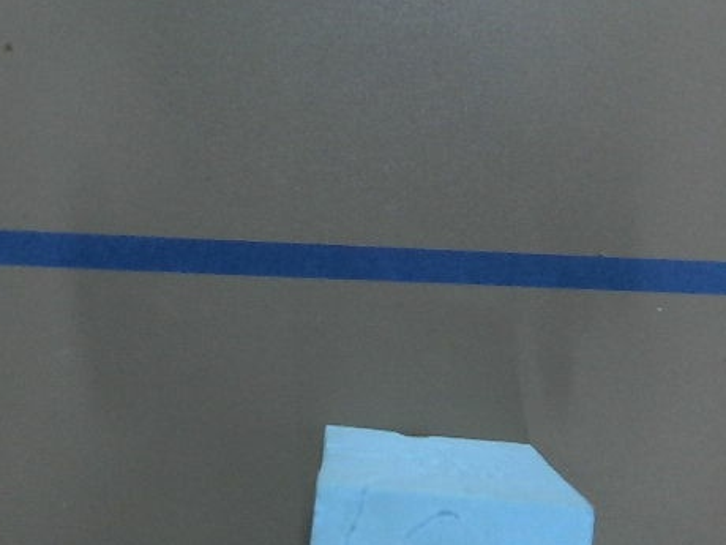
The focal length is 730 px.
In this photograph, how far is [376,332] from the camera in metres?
0.216

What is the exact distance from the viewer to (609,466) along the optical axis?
0.712 ft

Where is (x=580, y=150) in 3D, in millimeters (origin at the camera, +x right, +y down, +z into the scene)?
(65, -36, 215)

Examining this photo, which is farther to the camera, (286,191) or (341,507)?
(286,191)

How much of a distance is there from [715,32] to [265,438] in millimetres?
182

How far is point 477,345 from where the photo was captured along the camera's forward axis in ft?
0.709

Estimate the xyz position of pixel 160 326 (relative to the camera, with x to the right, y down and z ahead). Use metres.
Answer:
(-0.059, 0.016, 0.215)

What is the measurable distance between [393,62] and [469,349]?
0.088m

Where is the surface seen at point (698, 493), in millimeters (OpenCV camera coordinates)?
(102, 68, 217)

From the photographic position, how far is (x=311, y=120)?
21.4 centimetres

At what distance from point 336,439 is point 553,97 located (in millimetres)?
118

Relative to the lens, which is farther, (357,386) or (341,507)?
(357,386)

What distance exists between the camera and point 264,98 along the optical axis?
8.43 inches

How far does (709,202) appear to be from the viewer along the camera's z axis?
21.6 centimetres

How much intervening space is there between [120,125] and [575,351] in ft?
0.489

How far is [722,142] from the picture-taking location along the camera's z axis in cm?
21.5

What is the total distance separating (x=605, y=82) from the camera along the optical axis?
215mm

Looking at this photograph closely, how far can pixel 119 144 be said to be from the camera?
0.214 meters

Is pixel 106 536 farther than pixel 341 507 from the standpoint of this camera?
Yes

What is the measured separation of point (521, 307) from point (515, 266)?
0.012 metres

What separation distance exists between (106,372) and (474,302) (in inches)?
4.29
